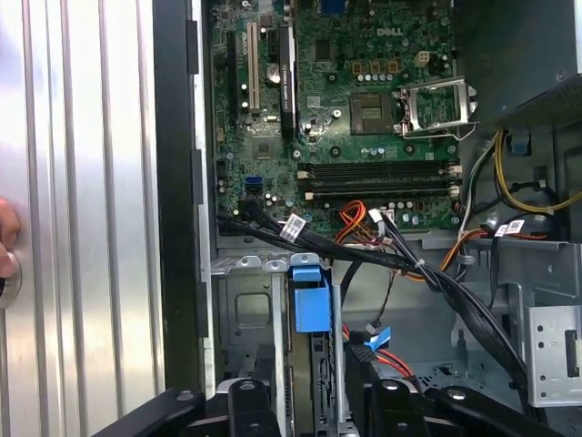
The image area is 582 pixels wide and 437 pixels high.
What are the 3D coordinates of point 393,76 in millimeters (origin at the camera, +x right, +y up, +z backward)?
(106, 148, -365)

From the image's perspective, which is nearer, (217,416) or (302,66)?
(217,416)

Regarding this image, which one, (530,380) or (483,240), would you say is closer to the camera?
(530,380)

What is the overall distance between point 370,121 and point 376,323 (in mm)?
207

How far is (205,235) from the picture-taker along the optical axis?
208 millimetres

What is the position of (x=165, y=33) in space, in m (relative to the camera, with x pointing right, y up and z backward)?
(-0.070, 0.107, -0.203)

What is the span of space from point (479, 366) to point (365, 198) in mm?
195

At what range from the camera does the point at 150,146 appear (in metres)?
0.379

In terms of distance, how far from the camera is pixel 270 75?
1.167ft

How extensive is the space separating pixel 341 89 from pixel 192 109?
0.203 metres

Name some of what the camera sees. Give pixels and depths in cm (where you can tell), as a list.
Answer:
- blue plug (376,340)
- disk (311,306): 21.9 cm

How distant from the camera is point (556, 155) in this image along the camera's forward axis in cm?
37.3

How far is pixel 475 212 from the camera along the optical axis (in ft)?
1.214

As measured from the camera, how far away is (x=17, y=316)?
37.2cm

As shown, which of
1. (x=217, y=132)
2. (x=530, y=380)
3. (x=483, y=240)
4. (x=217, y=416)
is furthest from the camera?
(x=217, y=132)

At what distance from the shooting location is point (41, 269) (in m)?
0.374

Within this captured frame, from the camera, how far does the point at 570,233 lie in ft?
1.160

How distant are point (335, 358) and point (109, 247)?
0.885 ft
